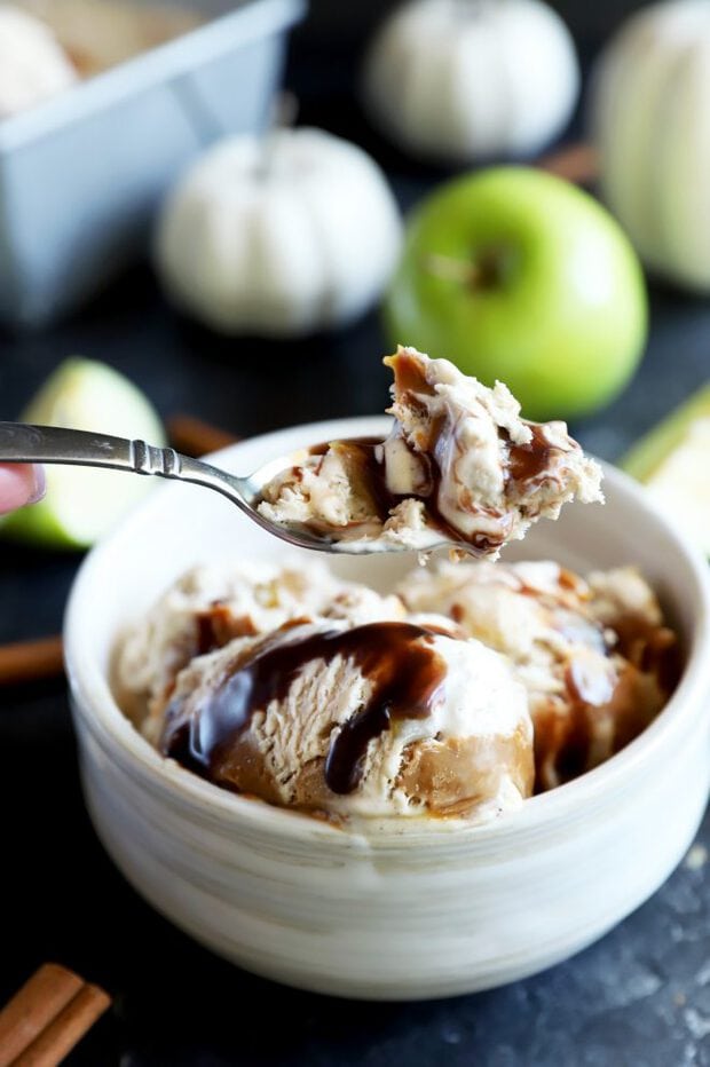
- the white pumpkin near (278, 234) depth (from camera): 64 centimetres
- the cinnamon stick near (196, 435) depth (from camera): 58 centimetres
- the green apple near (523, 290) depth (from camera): 58 centimetres
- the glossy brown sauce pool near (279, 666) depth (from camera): 43 centimetres
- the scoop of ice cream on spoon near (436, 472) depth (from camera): 41 centimetres
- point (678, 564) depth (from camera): 47 centimetres
